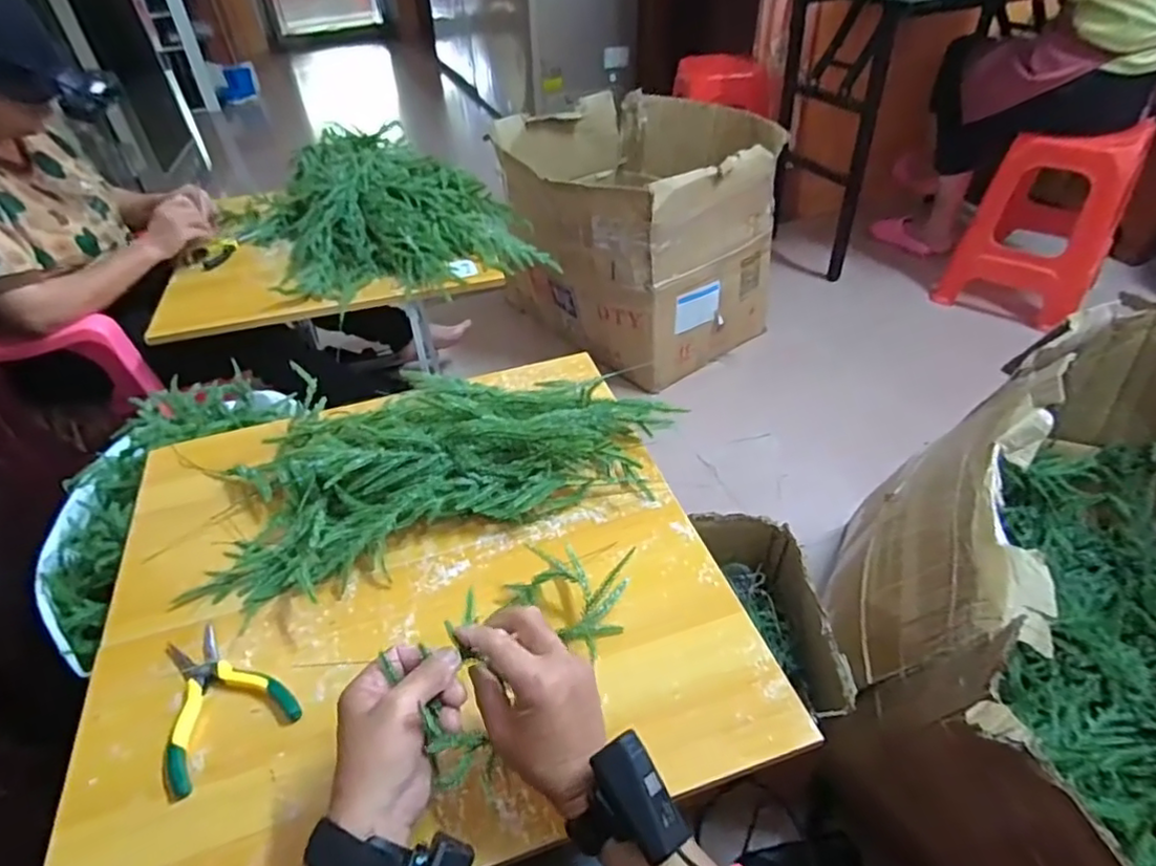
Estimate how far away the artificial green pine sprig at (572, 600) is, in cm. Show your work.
Opposite edges: (504, 590), (626, 590)
True size parallel to the image plane ≈ 11.7 cm
Size in pixels = 626 - 504 = 122 px
Focal length ≈ 630 px
Distance = focal length × true size / size in pixels = 630 × 11.7 / 122 = 60.4 cm
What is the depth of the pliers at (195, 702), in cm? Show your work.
Opposite edges: (164, 786), (296, 695)
True size parallel to the image plane ≈ 14.3 cm
Size in pixels = √((296 - 164)² + (786 - 695)²) = 160 px
Distance = focal length × true size / size in pixels = 630 × 14.3 / 160 = 56.3 cm
